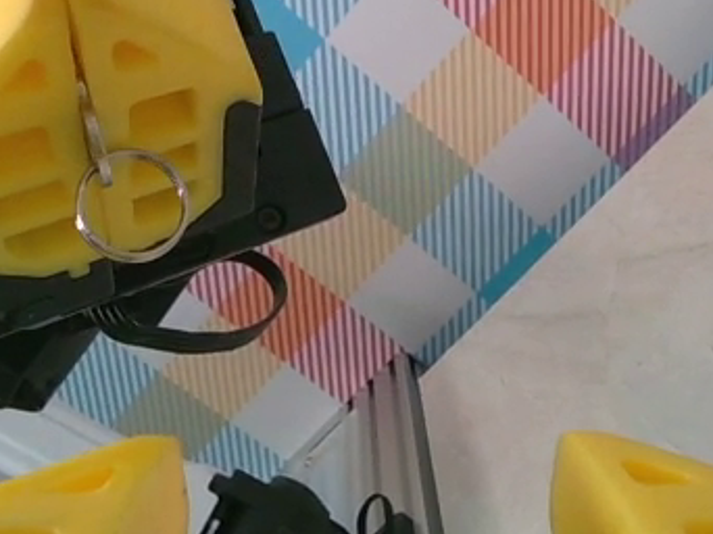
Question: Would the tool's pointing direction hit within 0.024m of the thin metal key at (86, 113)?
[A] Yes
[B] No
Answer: B

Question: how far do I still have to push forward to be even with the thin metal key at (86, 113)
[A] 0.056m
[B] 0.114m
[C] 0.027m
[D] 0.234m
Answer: C

